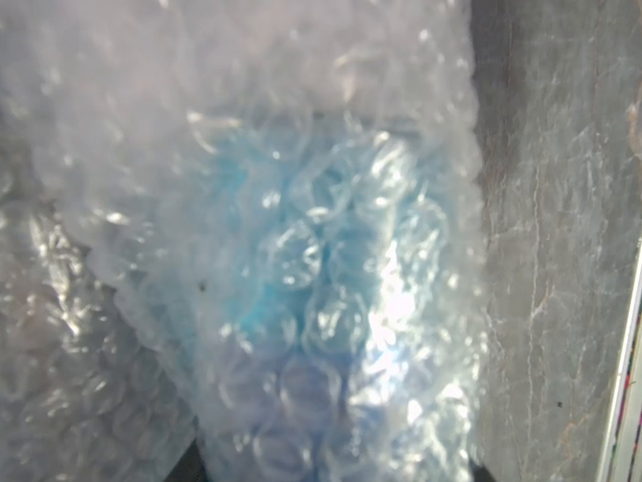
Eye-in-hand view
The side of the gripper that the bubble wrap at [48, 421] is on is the left.
